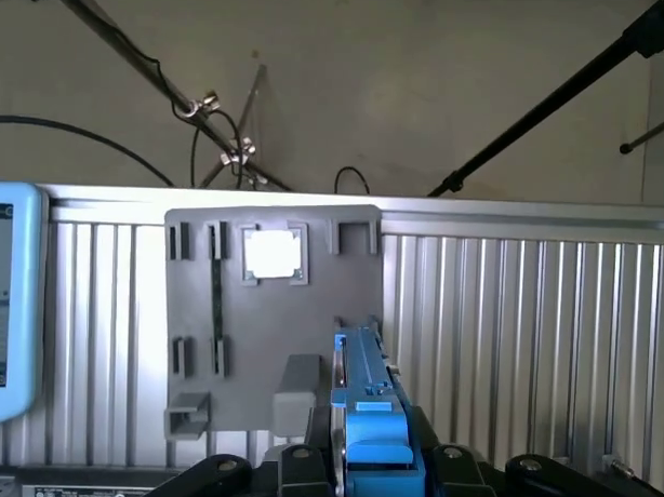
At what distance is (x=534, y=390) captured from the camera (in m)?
0.420

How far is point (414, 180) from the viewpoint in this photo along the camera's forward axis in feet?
4.090

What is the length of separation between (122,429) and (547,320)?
1.417 feet

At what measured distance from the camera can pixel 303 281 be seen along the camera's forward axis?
39.8 cm

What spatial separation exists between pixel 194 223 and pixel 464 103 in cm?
107.9

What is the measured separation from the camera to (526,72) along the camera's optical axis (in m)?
1.266

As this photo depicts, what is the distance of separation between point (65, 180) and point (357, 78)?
2.949 ft

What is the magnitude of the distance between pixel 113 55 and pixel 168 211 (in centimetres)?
109.2

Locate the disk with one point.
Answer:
[367,398]

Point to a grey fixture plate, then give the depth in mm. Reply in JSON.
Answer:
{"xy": [275, 318], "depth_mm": 407}

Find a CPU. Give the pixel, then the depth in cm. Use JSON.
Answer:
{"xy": [275, 255], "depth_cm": 39.5}

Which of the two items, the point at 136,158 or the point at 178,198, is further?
the point at 136,158

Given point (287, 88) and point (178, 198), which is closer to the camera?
point (178, 198)

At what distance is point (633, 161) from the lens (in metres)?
1.265

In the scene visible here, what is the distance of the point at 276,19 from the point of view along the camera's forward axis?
1246mm

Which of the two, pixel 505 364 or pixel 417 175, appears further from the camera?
pixel 417 175

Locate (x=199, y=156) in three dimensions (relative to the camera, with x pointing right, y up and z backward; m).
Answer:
(-0.378, 0.264, -1.218)

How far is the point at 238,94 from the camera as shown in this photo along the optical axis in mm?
1236

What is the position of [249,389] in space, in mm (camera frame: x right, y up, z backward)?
(-80, -136, -407)

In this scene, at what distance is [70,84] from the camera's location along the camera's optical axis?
123.0 centimetres
